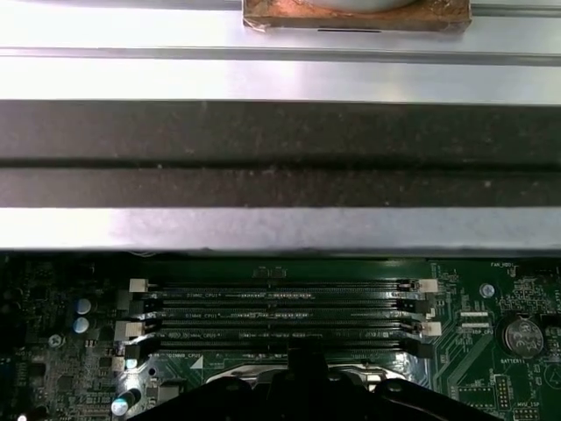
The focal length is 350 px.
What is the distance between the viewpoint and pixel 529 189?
0.142ft

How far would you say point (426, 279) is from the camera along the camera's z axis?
0.172 m

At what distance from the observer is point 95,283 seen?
7.22 inches

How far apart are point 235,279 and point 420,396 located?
0.358 feet

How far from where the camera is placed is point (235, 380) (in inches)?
4.05

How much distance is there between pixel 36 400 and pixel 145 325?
6.8cm

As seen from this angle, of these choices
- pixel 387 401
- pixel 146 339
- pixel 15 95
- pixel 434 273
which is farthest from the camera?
pixel 15 95

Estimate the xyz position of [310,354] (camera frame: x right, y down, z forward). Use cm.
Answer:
(1.1, 4.9, 12.2)

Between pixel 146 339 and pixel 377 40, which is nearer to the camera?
pixel 146 339

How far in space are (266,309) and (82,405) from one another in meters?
0.103

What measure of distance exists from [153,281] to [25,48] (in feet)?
0.628

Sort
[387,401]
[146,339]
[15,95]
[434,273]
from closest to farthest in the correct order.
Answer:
[387,401]
[146,339]
[434,273]
[15,95]

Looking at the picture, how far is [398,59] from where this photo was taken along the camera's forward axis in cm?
24.1

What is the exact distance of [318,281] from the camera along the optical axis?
186 mm

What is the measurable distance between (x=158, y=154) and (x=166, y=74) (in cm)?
22.1

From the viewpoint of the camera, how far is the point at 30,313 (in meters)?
0.180

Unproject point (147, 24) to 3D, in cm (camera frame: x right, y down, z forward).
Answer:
(-9.2, -13.4, 24.1)

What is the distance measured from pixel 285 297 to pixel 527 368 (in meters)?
0.133

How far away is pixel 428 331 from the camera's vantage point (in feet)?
0.547

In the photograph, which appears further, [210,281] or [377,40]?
[377,40]

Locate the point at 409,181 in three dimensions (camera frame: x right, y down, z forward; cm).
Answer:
(1.6, -0.4, 4.3)

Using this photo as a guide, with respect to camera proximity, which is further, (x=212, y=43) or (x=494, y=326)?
(x=212, y=43)

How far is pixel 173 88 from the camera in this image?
0.764 ft
